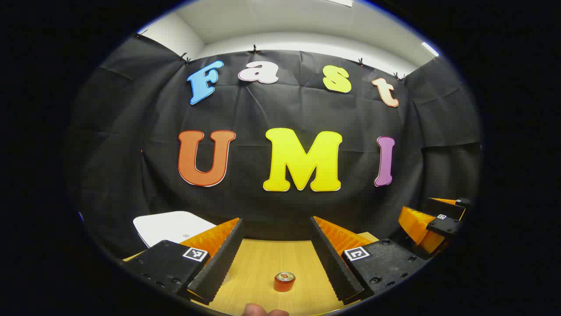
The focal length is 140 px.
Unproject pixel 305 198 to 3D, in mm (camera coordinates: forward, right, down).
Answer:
(587, 118, 183)

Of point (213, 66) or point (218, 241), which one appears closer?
point (218, 241)

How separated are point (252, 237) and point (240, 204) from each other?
230mm

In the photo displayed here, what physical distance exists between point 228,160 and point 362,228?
815 millimetres

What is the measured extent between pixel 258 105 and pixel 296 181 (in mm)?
438

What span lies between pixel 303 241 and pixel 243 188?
450 millimetres

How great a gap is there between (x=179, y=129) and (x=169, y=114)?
0.143 metres

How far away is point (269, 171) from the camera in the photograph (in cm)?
58.8

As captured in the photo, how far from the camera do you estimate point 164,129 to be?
57.2 centimetres

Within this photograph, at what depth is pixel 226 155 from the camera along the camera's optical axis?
0.592 metres

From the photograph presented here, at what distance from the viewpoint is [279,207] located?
581mm

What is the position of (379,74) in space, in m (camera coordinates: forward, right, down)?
(0.578, 0.682, -0.669)

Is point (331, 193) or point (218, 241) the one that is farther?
point (331, 193)

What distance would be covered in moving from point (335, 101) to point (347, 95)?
0.334 feet

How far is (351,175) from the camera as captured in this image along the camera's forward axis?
581 mm

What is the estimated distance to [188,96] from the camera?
24.73 inches

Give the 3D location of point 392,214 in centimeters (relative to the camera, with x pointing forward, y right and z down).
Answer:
(57.5, 67.8, 36.0)

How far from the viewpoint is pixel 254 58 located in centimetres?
65.5

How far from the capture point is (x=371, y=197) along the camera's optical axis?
58.8cm

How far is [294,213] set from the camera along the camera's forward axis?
0.584 m

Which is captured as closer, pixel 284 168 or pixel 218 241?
pixel 218 241
